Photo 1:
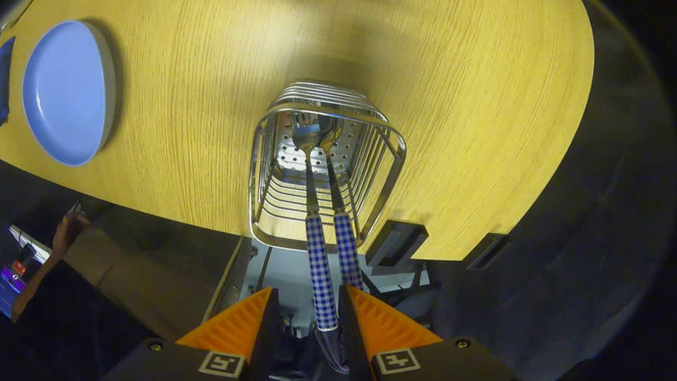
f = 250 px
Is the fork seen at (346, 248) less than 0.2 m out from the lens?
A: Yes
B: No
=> A
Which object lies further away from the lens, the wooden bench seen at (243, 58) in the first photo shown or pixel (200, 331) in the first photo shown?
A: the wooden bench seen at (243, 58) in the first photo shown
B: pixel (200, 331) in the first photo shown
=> A
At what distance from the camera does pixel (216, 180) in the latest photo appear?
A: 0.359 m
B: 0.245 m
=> B
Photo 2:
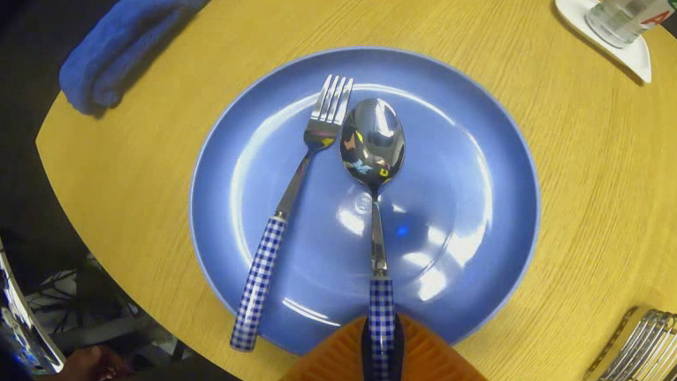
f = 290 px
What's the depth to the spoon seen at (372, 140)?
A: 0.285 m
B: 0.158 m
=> B
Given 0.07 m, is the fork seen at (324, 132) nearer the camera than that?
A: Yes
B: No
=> B
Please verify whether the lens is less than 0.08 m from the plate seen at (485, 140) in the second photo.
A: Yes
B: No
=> B
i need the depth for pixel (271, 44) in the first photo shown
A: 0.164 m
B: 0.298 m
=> A
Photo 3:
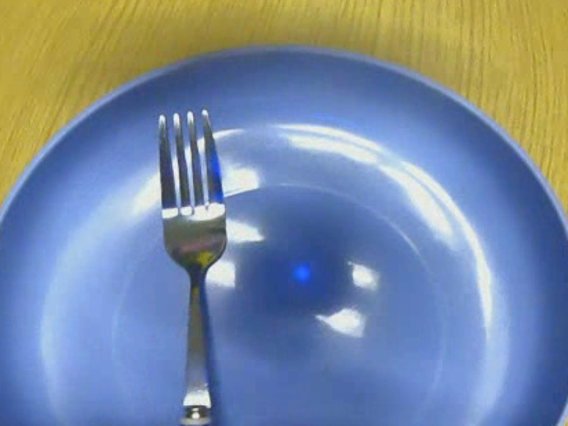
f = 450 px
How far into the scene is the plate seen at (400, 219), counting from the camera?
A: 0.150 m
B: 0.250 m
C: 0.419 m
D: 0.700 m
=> A
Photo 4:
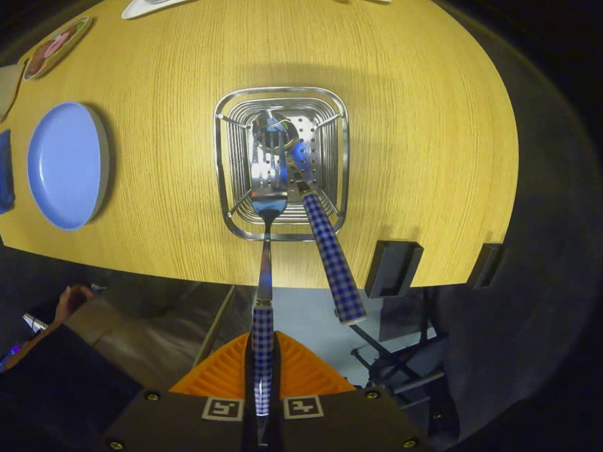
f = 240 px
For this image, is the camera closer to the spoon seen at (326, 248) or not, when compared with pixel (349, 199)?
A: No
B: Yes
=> B
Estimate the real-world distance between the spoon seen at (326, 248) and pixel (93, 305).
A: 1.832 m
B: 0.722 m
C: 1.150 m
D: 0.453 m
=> D
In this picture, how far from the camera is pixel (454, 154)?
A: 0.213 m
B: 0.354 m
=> A
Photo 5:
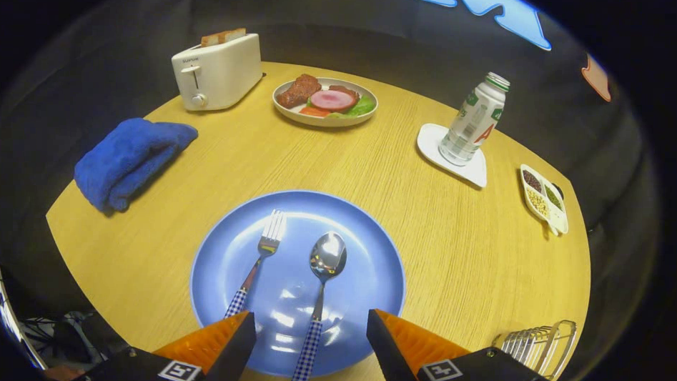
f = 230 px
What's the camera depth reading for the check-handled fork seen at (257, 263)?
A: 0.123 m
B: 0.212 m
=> B
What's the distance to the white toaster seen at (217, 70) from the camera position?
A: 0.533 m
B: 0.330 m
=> B
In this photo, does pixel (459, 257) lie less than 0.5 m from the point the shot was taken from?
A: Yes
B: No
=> A
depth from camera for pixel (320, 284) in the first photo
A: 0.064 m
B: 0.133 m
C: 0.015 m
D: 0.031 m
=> B
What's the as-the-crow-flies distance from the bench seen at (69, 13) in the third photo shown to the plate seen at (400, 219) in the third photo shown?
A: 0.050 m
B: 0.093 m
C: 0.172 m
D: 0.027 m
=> C
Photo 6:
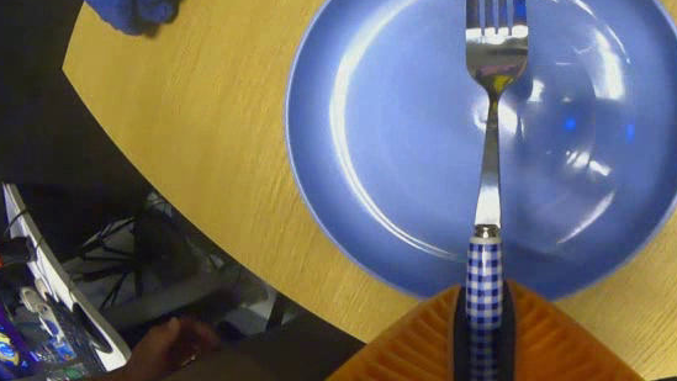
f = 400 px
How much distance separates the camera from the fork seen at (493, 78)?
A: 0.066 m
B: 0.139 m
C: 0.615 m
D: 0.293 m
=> B
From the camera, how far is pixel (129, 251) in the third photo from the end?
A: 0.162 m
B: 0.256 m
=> B
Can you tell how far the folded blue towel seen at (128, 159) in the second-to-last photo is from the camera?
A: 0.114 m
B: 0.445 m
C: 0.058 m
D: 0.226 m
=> D
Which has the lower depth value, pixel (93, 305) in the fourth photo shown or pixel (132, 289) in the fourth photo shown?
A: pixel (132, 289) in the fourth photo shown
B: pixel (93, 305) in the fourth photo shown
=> B
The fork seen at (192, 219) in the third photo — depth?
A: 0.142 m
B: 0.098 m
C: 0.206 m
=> A
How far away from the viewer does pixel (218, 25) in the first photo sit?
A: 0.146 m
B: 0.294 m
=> A
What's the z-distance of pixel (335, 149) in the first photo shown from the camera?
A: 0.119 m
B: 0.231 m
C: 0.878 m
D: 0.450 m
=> B
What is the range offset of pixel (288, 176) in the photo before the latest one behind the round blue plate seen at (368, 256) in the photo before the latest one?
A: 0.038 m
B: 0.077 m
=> B
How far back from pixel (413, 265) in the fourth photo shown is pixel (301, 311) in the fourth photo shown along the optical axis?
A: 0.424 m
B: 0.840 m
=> B
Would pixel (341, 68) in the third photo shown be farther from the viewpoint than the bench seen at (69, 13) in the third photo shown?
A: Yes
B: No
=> B
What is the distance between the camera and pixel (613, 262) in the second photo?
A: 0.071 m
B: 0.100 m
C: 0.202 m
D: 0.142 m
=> D
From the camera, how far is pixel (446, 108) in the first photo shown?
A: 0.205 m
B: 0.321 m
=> A
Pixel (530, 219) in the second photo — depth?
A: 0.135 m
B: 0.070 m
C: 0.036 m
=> A
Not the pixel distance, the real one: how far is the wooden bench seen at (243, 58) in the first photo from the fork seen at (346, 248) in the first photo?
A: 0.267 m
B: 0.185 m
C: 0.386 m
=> B
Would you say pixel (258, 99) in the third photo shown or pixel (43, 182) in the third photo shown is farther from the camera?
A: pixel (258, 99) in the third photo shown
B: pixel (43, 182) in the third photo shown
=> A
